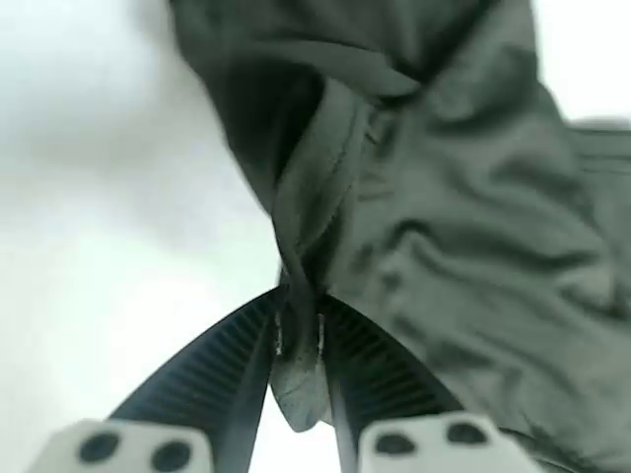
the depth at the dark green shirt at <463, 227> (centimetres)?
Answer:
18.8 centimetres
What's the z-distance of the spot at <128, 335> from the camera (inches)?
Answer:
7.0 inches
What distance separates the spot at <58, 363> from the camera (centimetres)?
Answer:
17.7 centimetres
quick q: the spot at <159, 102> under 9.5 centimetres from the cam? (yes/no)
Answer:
no
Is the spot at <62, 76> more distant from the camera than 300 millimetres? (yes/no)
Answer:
no
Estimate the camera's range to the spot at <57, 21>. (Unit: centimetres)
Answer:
14.5 centimetres
